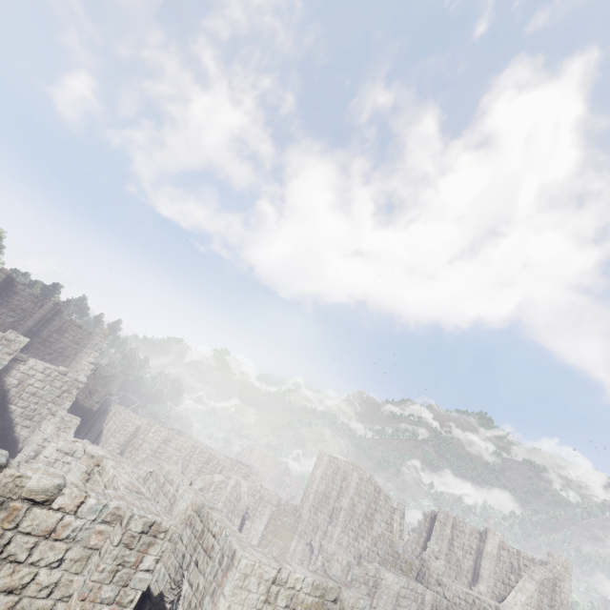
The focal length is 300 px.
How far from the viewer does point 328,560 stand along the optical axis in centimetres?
1733

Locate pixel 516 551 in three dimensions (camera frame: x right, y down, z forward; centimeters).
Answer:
(1840, 2147, 2658)

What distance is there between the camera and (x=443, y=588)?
69.4 ft

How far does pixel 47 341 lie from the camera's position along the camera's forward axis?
28.9 metres

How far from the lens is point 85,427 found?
114ft

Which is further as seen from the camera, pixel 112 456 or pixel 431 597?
pixel 431 597

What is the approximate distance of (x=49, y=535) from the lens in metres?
6.32

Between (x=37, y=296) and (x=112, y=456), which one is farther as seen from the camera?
(x=37, y=296)

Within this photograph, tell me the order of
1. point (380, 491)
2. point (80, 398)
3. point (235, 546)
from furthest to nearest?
1. point (80, 398)
2. point (380, 491)
3. point (235, 546)

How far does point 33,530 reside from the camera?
20.3 ft

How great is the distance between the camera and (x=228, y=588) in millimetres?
8492

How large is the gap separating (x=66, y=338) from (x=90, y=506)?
97.2 ft

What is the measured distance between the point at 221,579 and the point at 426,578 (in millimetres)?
20697

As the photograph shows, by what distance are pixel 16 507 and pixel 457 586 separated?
2655 centimetres

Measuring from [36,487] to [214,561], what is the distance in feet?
19.5

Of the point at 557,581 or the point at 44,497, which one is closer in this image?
the point at 44,497

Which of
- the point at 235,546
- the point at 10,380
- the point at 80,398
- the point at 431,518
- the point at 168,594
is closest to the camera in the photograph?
the point at 235,546

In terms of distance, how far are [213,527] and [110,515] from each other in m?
5.22

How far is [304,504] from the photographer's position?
108ft

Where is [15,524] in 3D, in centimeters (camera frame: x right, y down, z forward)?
(-570, 433, 601)

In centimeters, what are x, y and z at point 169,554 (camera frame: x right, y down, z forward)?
(-529, 970, 1188)

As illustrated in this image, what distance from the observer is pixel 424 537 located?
105 ft

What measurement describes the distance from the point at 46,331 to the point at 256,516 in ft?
87.6
